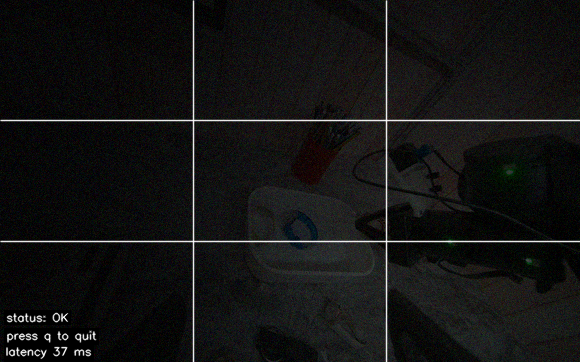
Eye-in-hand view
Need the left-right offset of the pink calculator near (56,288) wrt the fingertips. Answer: 25.3 centimeters to the left
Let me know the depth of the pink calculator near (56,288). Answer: 22.4 centimeters
